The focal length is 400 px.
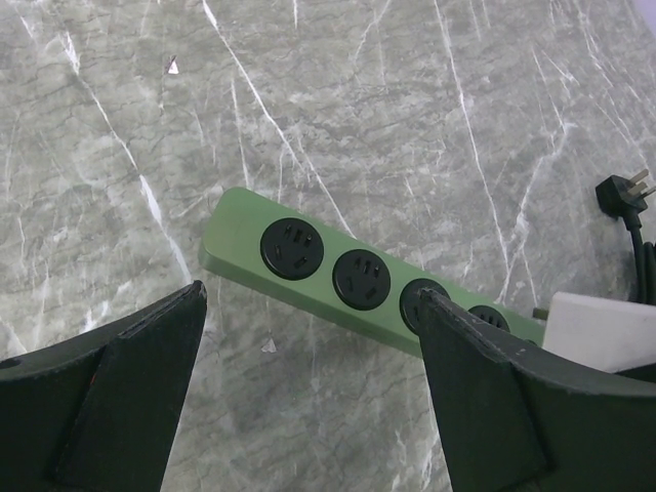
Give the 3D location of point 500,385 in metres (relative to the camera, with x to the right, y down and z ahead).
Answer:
(0.035, 0.027, 0.079)

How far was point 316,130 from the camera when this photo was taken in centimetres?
29.5

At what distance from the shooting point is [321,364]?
0.243 metres

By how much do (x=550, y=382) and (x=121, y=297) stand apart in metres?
0.215

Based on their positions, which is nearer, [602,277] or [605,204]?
[602,277]

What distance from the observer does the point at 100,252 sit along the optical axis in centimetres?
22.2

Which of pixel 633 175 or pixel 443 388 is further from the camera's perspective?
pixel 633 175

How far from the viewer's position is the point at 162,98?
0.861 ft

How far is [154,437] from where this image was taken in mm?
107

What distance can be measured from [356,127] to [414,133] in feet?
0.170

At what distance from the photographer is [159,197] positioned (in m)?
0.242

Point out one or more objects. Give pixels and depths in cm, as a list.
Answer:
- black plug (625, 192): 36.0 cm

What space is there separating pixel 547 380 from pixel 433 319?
0.062 m

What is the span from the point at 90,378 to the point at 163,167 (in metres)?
0.196

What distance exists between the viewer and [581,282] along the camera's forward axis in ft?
1.101

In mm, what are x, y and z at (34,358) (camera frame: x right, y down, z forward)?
(-59, 22, 79)

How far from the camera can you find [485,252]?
311 mm

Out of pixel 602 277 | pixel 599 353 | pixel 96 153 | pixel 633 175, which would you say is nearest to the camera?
pixel 599 353
